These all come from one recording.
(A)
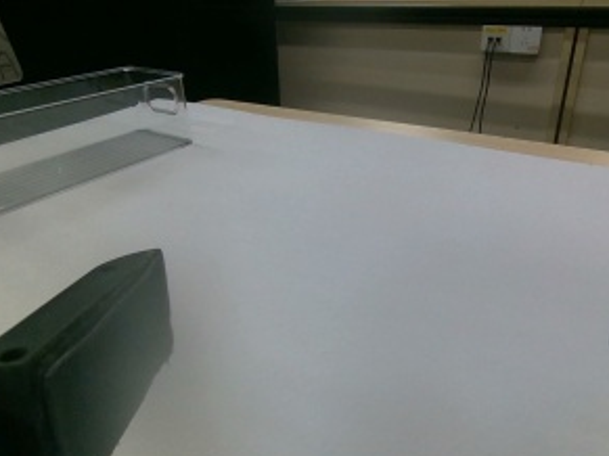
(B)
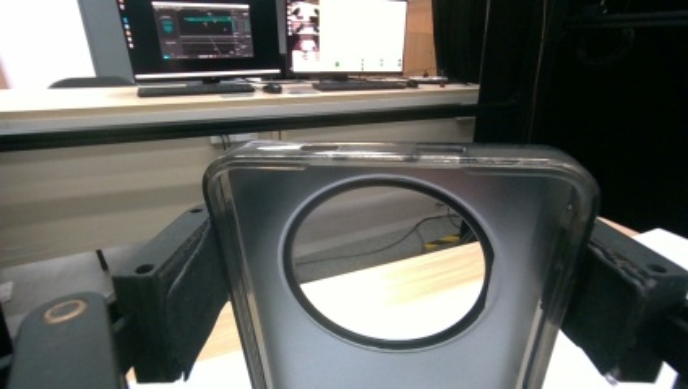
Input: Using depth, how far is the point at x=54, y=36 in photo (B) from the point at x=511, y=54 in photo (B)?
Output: 411.1 centimetres.
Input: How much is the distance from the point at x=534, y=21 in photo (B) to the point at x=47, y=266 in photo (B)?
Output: 228.8 centimetres.
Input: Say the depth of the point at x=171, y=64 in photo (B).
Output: 143.0 centimetres.
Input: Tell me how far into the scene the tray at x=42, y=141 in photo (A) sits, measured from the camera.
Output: 39.1 centimetres.
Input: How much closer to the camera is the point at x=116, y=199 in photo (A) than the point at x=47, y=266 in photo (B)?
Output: 119.4 centimetres.
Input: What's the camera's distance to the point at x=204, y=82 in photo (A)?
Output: 135.8 centimetres.
